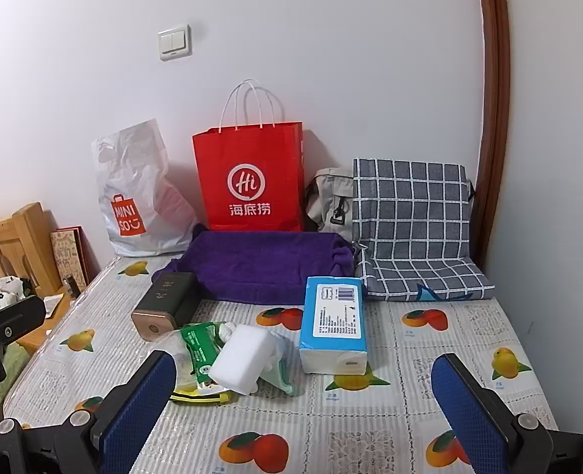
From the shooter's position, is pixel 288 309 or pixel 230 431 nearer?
pixel 230 431

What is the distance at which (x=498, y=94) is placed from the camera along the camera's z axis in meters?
0.57

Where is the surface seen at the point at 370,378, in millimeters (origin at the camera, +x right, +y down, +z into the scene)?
(107, 192, 376)

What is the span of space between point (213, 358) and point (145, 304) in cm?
16.0

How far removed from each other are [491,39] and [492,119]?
0.22 metres

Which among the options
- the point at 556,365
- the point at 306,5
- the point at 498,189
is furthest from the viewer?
the point at 498,189

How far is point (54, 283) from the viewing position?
89.7cm

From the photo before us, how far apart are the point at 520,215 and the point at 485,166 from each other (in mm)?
168

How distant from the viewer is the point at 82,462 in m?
0.04

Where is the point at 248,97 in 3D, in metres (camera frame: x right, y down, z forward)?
(-0.105, -0.342, 0.691)

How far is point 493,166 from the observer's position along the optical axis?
65.1 centimetres

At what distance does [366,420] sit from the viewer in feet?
1.04

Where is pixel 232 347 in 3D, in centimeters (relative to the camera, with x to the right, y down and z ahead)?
(-7.0, 12.9, 33.9)

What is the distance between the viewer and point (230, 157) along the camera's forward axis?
641mm

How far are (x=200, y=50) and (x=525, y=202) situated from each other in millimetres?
854

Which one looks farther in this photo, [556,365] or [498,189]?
[498,189]

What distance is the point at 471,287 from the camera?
0.49m

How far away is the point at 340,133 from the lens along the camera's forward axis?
71.2 cm

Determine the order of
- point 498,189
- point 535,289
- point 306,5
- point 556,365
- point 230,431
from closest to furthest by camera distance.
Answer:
point 230,431, point 556,365, point 535,289, point 306,5, point 498,189

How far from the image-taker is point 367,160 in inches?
23.39

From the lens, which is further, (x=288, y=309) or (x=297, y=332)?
(x=288, y=309)

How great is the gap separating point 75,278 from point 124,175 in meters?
0.60

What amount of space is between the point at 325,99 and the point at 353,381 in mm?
608
